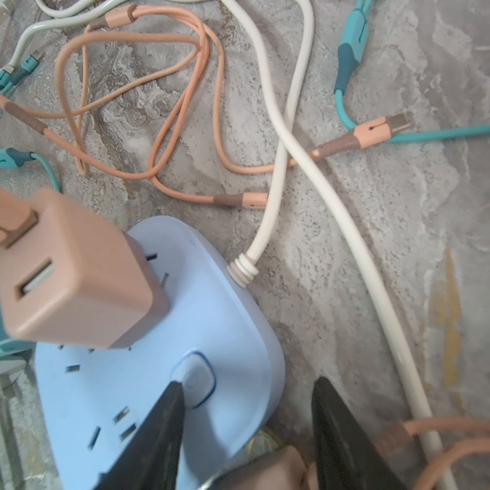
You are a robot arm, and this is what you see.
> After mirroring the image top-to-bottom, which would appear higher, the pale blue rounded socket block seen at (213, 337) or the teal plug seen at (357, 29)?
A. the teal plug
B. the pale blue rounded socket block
B.
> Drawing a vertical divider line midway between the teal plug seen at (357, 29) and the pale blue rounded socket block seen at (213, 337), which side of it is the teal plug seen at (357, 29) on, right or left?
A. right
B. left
A.
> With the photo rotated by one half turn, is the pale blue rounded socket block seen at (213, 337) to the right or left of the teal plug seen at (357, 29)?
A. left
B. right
B.
